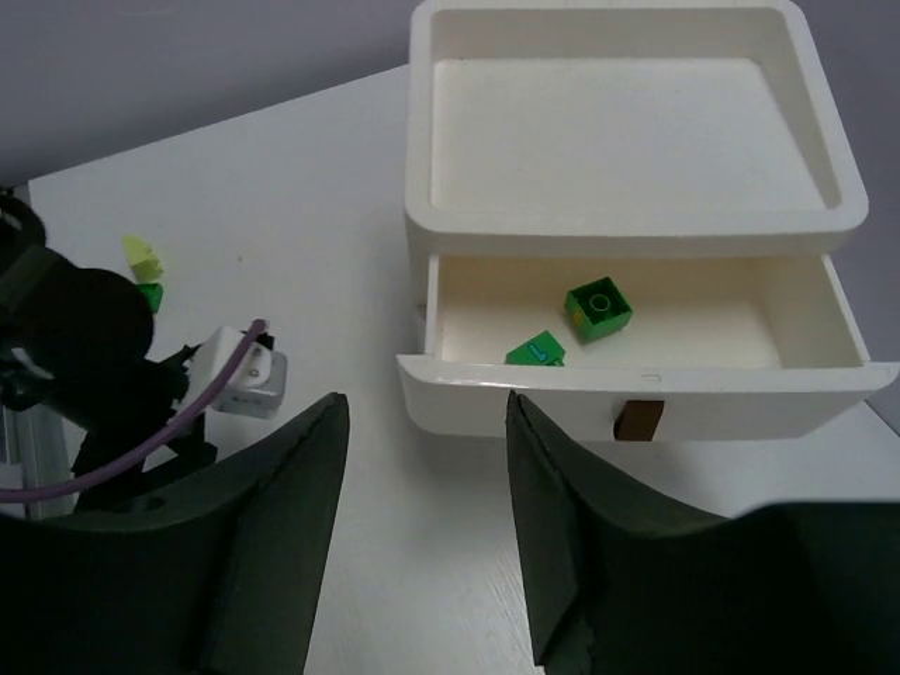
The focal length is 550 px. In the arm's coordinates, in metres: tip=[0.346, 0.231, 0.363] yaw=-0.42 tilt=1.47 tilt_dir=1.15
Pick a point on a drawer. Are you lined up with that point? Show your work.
Drawer: pixel (748, 345)
Spot straight below the gripper: (440, 602)
Gap right in the picture ~ 0.209 m
Gap up in the picture ~ 0.138 m
Picture right, in the arm's axes = (cos(yaw), sin(yaw)) = (cos(-0.42), sin(-0.42)) = (0.913, -0.408)
Picture up, in the arm's axes = (-sin(yaw), cos(yaw)) = (0.408, 0.913)
Move = gap right * picture right + gap up * picture up = 0.209 * (0.913, -0.408) + 0.138 * (0.408, 0.913) = (0.247, 0.041) m
Goal = tip + move = (0.346, 0.231) + (0.247, 0.041) = (0.593, 0.272) m
Distance to move = sqrt(0.247**2 + 0.041**2) = 0.250 m
Lined up (within 0.02 m)? 0.250 >= 0.02, so no
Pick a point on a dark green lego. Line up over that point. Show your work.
Dark green lego: pixel (598, 308)
Spot straight below the gripper: (440, 602)
Gap right in the picture ~ 0.106 m
Gap up in the picture ~ 0.160 m
Picture right, in the arm's axes = (cos(yaw), sin(yaw)) = (cos(-0.42), sin(-0.42)) = (0.913, -0.408)
Picture up, in the arm's axes = (-sin(yaw), cos(yaw)) = (0.408, 0.913)
Move = gap right * picture right + gap up * picture up = 0.106 * (0.913, -0.408) + 0.160 * (0.408, 0.913) = (0.162, 0.103) m
Goal = tip + move = (0.346, 0.231) + (0.162, 0.103) = (0.508, 0.334) m
Distance to move = sqrt(0.162**2 + 0.103**2) = 0.192 m
Already lined up (within 0.02 m)? 0.192 >= 0.02, so no
